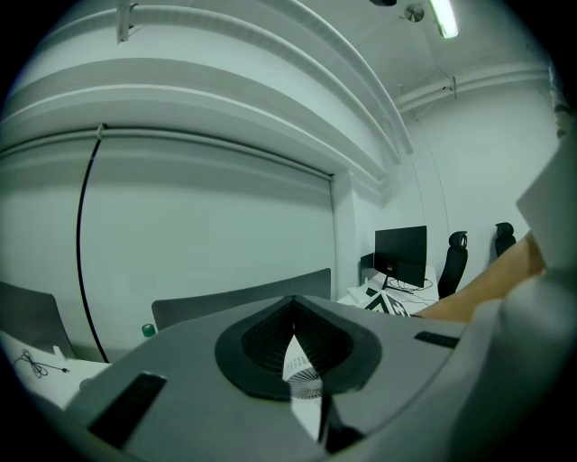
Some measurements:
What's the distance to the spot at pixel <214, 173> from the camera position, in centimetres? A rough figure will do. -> ~66 cm
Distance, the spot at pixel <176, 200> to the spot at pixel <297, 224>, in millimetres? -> ~750 mm
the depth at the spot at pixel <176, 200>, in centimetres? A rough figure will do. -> ~54 cm
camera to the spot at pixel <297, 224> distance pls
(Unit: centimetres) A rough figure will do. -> ~97 cm
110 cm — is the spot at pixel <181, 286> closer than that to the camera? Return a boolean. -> True
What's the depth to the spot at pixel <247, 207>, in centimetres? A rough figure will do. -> ~76 cm
